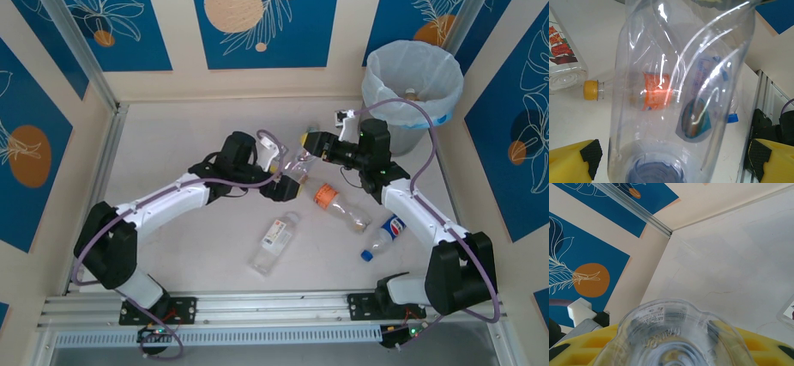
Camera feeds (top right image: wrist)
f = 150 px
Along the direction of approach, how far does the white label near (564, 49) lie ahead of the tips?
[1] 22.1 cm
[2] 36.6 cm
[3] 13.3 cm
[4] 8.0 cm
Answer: 3
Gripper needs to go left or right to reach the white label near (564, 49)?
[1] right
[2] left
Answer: 2
